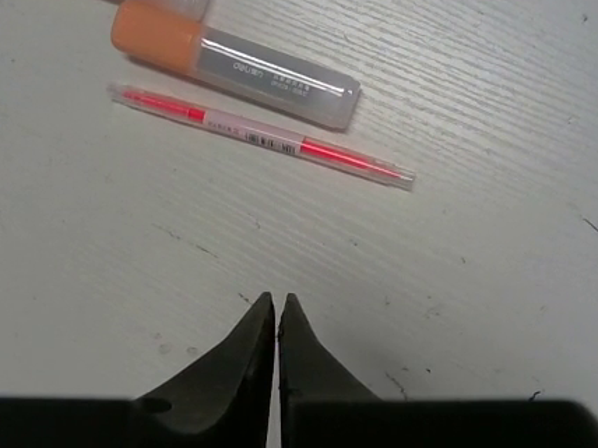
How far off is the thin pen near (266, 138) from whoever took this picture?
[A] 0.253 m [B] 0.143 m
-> A
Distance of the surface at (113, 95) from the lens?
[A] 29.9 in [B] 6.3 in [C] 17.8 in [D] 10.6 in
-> D
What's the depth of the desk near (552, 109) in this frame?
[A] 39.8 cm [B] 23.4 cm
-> B
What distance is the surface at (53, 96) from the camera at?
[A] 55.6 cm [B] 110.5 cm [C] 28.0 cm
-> C
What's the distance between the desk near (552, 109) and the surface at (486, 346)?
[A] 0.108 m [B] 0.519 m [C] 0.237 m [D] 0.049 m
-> A
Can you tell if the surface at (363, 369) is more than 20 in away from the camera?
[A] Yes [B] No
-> B
